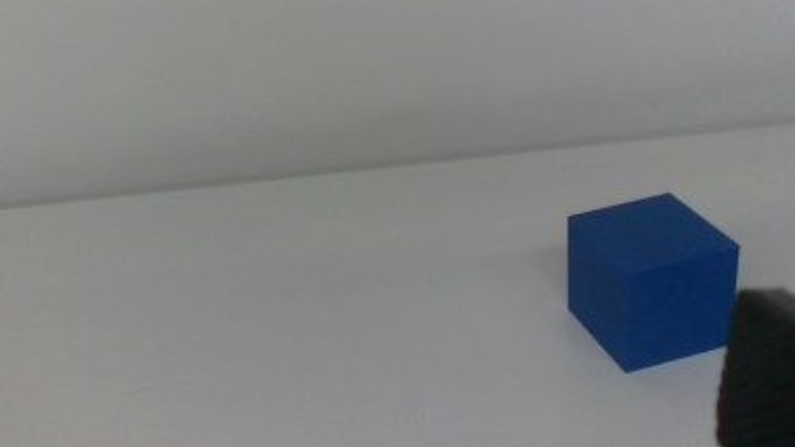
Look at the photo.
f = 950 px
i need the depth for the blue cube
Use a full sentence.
The z-distance from the camera to the blue cube is 38.7cm.
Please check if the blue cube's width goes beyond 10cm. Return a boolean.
False
